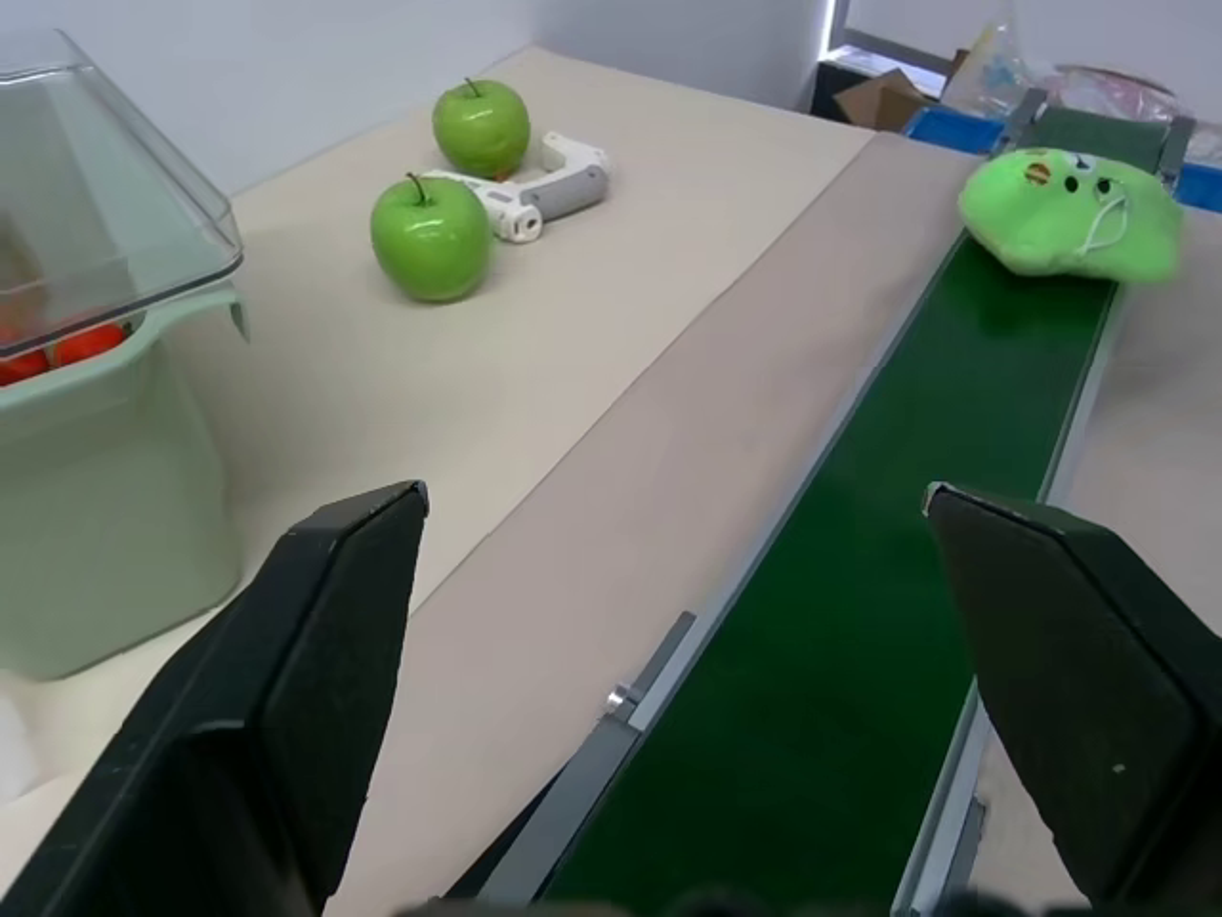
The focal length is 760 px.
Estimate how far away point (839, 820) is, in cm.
19.5
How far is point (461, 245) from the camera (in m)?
0.443
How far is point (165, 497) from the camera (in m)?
0.267
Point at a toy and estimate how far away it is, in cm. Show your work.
Pixel: (1054, 211)
Edges: (1065, 271), (1075, 153)
Apparent size = sqrt((1075 - 1065)^2 + (271 - 153)^2) = 118 px
True size ≈ 5.6 cm
Depth = focal length * true size / apparent size = 760 * 5.6 / 118 = 36.1 cm
